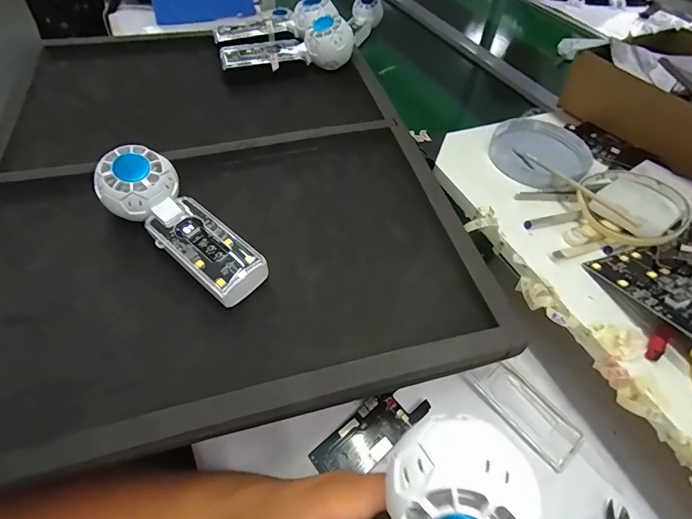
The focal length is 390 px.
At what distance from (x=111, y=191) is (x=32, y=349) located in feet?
0.430

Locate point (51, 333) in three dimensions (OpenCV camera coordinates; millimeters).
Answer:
(-223, 56, 293)

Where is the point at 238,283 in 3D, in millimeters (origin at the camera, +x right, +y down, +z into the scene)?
(-80, 18, 290)

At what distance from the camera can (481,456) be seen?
0.501 feet

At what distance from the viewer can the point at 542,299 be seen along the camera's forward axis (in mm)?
307

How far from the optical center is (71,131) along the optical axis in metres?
0.423

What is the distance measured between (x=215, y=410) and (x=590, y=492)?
287mm

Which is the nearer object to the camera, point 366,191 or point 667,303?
point 667,303

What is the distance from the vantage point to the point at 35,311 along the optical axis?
0.305m

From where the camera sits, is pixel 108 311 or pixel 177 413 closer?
pixel 177 413

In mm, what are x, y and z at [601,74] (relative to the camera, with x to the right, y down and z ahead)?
(294, -212, 445)

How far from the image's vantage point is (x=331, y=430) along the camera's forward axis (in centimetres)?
31.2

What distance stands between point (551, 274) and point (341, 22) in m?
0.409

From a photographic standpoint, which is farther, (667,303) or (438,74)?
(438,74)

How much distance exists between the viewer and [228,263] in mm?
298

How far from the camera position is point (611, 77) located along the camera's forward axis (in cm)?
43.7

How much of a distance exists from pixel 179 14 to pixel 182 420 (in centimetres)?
91.9

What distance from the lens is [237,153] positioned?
1.312 ft

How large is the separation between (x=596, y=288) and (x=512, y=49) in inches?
65.04

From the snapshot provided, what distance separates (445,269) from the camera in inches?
13.14

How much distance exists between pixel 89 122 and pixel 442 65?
960 mm

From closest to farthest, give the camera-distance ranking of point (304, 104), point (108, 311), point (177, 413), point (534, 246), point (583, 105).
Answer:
point (177, 413) < point (108, 311) < point (534, 246) < point (583, 105) < point (304, 104)

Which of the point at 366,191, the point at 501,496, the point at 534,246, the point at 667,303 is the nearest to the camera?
the point at 501,496
